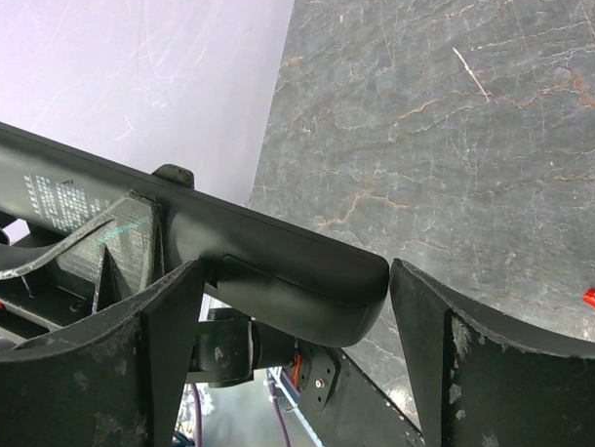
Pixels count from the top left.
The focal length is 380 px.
farther from viewpoint the spot at (236, 273) vs the spot at (575, 15): The spot at (575, 15).
distance camera to the spot at (22, 201): 167 mm.
estimated depth of the spot at (137, 199): 143 mm.
distance the spot at (22, 201) to the spot at (274, 274): 120 mm.
measured depth of the spot at (255, 73): 668 mm.
sensor-to-spot at (274, 274) distance: 136 mm.
the spot at (490, 183) distance from viewpoint: 303 mm.
